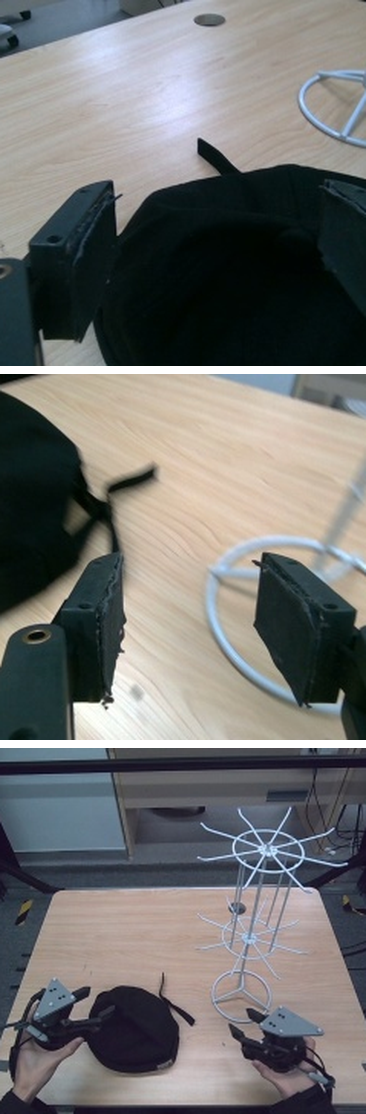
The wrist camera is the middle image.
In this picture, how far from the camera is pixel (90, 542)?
I'd say 26.2 centimeters.

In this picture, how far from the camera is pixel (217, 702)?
I'd say 18.0 centimeters.

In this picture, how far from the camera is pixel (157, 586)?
I'd say 23.5 centimeters.

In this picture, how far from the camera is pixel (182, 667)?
I'd say 19.3 centimeters.

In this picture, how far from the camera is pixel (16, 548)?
I'd say 20.2 centimeters.

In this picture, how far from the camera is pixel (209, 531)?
I'd say 28.0 centimeters.

